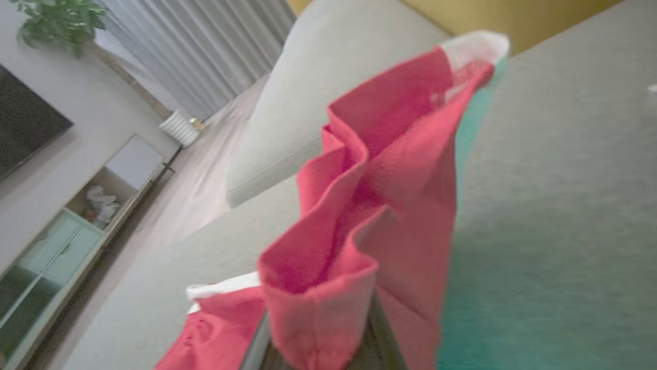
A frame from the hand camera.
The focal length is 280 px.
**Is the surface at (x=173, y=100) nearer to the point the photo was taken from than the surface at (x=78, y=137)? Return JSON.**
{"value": false}

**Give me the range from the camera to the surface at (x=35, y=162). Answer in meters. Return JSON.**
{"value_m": 2.04}

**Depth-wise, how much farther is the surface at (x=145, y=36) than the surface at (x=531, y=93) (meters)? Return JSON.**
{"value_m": 3.10}

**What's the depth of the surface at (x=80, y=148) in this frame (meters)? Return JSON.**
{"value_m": 2.39}

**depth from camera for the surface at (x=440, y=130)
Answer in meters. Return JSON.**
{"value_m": 0.10}

